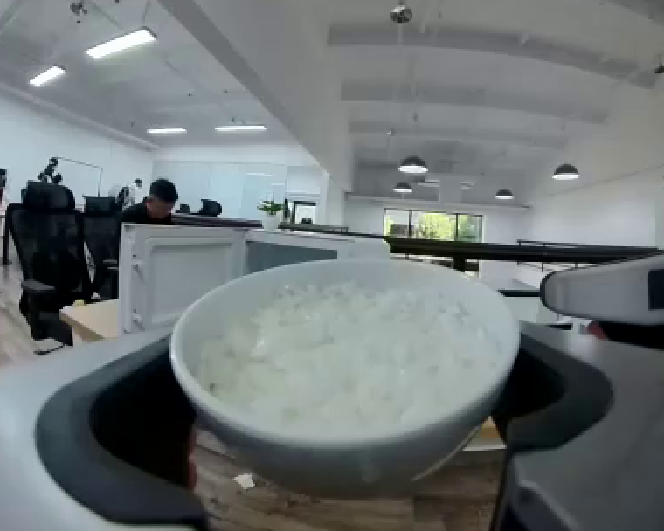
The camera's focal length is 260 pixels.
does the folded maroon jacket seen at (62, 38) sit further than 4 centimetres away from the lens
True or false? Not in view.
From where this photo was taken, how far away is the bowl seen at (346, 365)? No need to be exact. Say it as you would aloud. Nine centimetres.
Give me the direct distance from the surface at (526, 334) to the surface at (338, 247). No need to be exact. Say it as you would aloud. Sixty-six centimetres.
